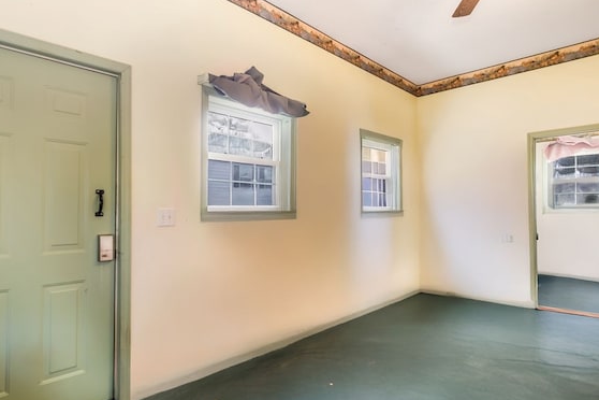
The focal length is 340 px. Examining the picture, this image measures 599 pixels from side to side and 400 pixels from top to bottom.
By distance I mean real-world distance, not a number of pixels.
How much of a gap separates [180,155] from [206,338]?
4.56 feet

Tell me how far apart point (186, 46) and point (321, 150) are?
5.42 ft

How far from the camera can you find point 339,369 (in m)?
2.66

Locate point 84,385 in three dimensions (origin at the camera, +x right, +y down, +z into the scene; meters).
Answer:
(-1.34, 1.15, 1.99)

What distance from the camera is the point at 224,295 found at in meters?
2.64

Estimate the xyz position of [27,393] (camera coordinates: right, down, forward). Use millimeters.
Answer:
(-1523, 1078, 1777)

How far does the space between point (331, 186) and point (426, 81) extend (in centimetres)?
261

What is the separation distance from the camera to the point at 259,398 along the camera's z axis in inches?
87.1

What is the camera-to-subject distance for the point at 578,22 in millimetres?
3614

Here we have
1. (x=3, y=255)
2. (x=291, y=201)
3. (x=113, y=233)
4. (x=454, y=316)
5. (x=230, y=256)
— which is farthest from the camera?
(x=454, y=316)

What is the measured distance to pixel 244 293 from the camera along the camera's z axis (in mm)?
2785

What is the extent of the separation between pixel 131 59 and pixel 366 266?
10.7 feet

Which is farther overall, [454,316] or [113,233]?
[454,316]

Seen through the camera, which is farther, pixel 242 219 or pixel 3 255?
pixel 242 219

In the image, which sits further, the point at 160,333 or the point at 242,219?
the point at 242,219

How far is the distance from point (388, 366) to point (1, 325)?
2.62 metres

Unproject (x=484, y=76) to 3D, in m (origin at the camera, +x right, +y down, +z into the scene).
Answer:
(2.50, -1.66, 4.74)

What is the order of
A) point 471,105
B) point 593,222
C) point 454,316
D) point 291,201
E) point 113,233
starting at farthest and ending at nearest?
point 593,222 → point 471,105 → point 454,316 → point 291,201 → point 113,233

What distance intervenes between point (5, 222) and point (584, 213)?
7784mm

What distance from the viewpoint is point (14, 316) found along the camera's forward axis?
1.75 m

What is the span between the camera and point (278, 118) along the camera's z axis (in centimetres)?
323

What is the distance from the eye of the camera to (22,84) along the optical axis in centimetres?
181

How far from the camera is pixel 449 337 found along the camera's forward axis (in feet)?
11.1
